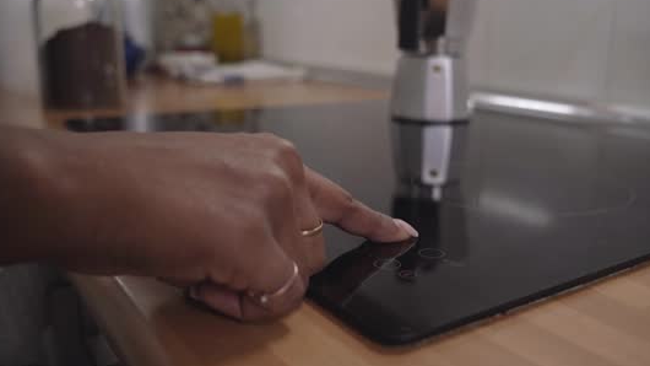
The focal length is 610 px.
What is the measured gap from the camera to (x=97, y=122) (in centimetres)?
94

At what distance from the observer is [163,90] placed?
52.9 inches

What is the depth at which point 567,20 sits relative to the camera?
89 centimetres

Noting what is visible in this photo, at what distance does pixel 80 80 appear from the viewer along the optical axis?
3.52 feet

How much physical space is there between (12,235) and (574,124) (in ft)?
2.67

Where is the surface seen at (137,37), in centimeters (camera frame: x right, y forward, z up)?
(-50, 168, 39)

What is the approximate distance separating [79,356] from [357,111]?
0.59 meters

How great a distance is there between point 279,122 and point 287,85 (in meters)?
0.52

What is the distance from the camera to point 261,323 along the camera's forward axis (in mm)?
324

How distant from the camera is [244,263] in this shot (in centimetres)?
31

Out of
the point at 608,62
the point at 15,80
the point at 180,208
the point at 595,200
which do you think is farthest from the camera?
the point at 15,80

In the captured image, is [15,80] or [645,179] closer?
[645,179]

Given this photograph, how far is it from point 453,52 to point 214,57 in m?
0.90

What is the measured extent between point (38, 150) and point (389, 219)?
231mm

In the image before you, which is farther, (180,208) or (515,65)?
(515,65)

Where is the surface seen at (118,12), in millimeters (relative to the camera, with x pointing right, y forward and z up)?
(-393, 1189, 325)

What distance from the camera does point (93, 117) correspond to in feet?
3.27

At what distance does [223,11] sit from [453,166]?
1.44 metres

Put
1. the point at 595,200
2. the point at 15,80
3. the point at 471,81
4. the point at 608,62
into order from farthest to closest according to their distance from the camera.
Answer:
the point at 15,80
the point at 471,81
the point at 608,62
the point at 595,200

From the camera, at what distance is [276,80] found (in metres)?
1.47

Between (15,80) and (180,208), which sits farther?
(15,80)

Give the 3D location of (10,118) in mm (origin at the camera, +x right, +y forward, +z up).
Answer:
(-482, 972, 100)

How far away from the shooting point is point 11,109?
1060mm
